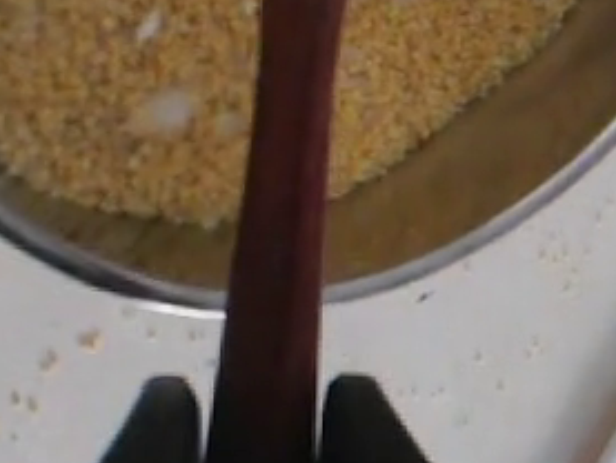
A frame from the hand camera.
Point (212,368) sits 228 millimetres from the camera.
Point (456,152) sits 156 millimetres from the camera.
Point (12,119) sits 116 millimetres from the camera.
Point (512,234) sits 263 millimetres from the camera.
